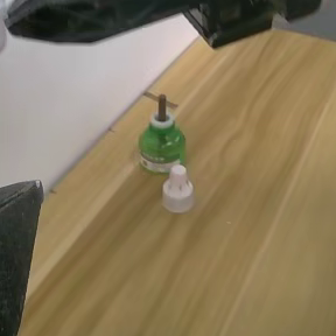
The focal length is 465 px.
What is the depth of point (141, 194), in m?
0.412
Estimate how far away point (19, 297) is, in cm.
8.4
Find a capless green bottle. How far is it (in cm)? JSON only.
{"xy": [157, 145], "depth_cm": 42.2}
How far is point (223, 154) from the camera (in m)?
0.447
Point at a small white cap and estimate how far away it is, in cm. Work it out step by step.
Position in the image: (175, 189)
Endpoints: (178, 163), (178, 212)
Apparent size = 212 - 163 = 49 px
Real size ≈ 4.2 cm
Depth = focal length × real size / apparent size = 465 × 4.2 / 49 = 39.9 cm
